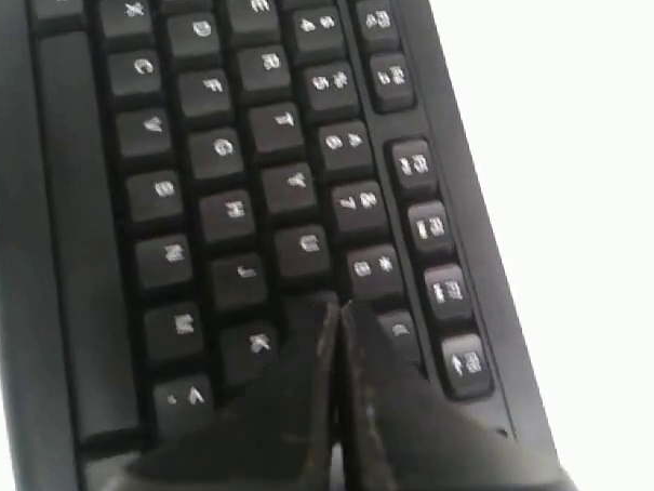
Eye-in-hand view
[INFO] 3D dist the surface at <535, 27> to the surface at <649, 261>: 9 centimetres
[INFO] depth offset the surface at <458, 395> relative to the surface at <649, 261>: -3 centimetres
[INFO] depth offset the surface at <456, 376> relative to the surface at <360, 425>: 8 centimetres
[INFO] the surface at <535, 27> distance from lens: 19 centimetres
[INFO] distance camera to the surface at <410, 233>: 15 centimetres
